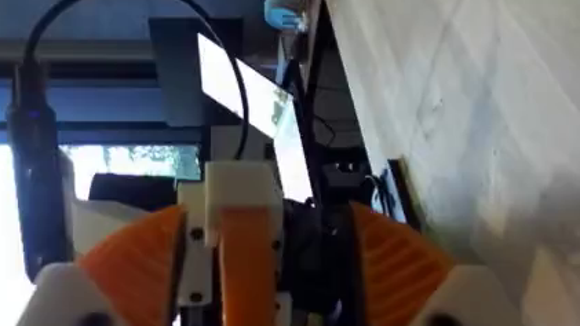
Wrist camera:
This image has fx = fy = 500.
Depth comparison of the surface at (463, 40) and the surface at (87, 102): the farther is the surface at (87, 102).
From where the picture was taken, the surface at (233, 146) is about 2.629 metres away.
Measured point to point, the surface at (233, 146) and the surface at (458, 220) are 2.296 metres apart.
